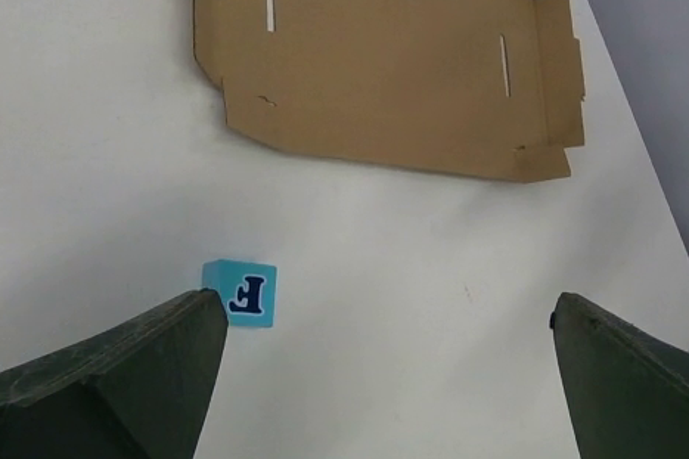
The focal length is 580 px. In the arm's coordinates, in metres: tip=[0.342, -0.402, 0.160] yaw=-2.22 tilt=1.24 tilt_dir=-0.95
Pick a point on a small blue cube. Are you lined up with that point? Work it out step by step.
Small blue cube: at (245, 287)
Spot straight below the gripper: (186, 330)
Gap right in the image ≈ 0.018 m
Gap up in the image ≈ 0.020 m
Image right, in the arm's axes = (cos(yaw), sin(yaw)) = (cos(-2.22), sin(-2.22)) = (-0.605, -0.797)
Image up, in the arm's axes = (-sin(yaw), cos(yaw)) = (0.797, -0.605)
Move = gap right × image right + gap up × image up = 0.018 × (-0.605, -0.797) + 0.020 × (0.797, -0.605) = (0.005, -0.026) m
New position = tip + move = (0.342, -0.402) + (0.005, -0.026) = (0.347, -0.428) m
Distance to move = √(0.005² + (-0.026)²) = 0.026 m
Lined up (within 0.02 m)? 0.026 ≥ 0.02, so no
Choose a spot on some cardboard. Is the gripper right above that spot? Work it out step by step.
Cardboard: at (387, 55)
Spot straight below the gripper: (186, 330)
Gap right in the image ≈ 0.104 m
Gap up in the image ≈ 0.176 m
Image right, in the arm's axes = (cos(yaw), sin(yaw)) = (cos(-2.22), sin(-2.22)) = (-0.605, -0.797)
Image up, in the arm's axes = (-sin(yaw), cos(yaw)) = (0.797, -0.605)
Move = gap right × image right + gap up × image up = 0.104 × (-0.605, -0.797) + 0.176 × (0.797, -0.605) = (0.077, -0.189) m
New position = tip + move = (0.342, -0.402) + (0.077, -0.189) = (0.419, -0.591) m
Distance to move = √(0.077² + (-0.189)²) = 0.204 m
Lined up (within 0.02 m)? 0.204 ≥ 0.02, so no
